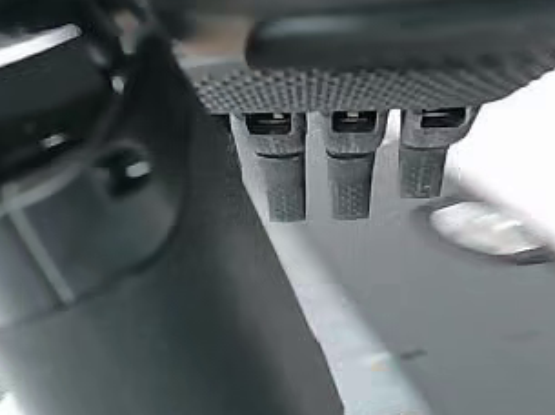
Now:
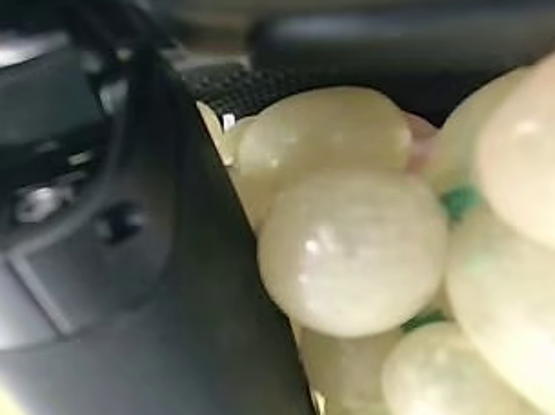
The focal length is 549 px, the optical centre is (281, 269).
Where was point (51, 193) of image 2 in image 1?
moved
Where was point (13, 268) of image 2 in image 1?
moved
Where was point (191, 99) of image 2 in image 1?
on the gripper
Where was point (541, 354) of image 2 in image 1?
out of view
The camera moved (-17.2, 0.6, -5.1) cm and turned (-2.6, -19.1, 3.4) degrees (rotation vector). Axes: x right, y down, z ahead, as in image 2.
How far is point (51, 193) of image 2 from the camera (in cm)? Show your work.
Same point in image 1: it moved, so can't triangulate
Depth ≈ 5.9 cm
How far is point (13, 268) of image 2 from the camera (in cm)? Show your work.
Same point in image 1: it moved, so can't triangulate
Depth ≈ 6.0 cm
